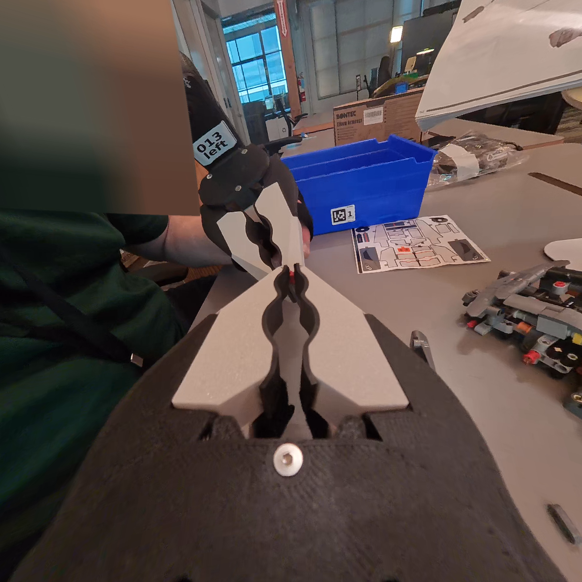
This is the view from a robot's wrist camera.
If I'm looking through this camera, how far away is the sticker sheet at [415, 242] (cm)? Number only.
36.9
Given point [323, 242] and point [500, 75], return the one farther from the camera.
point [323, 242]
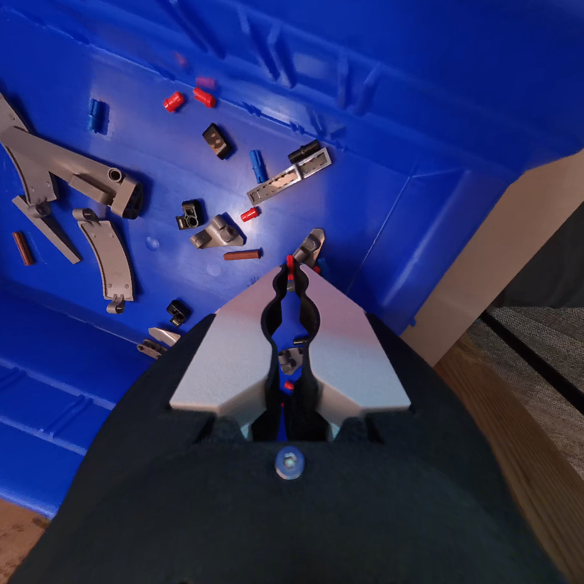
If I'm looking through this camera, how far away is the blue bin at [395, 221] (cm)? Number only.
12.1
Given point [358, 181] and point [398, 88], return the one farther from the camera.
point [358, 181]
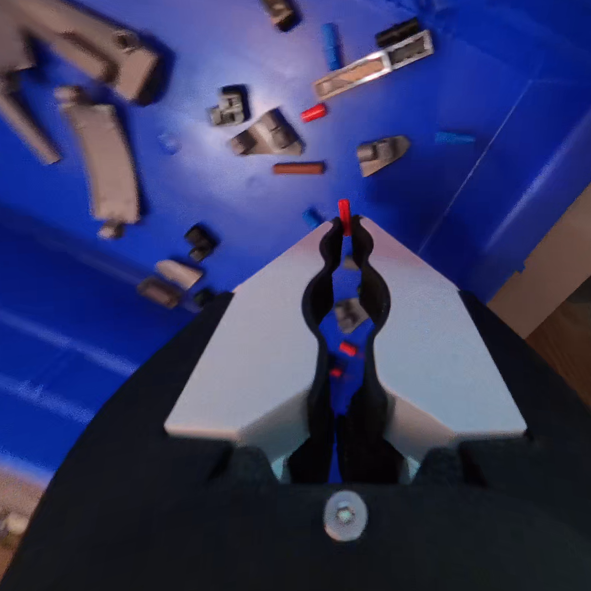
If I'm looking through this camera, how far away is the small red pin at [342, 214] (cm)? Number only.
13.3
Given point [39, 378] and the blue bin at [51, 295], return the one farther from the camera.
blue bin at [51, 295]
